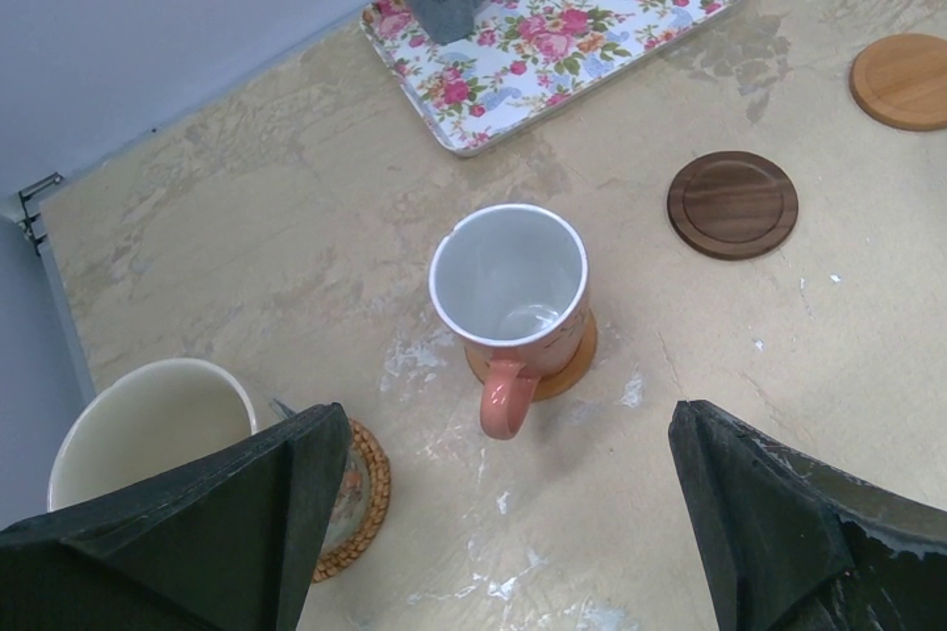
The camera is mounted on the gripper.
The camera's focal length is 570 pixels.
With respect to the woven coaster located at (341,558), is the orange coaster located at (554,384) on the right or the left as seen in the photo?

right

If you start at the woven coaster located at (341,558) and move toward the orange coaster located at (554,384) in the picture, do you go down or up?

up

do the fingertips overshoot the orange coaster located at (554,384) when the gripper goes 6 centimeters forward? Reply YES or NO.

NO

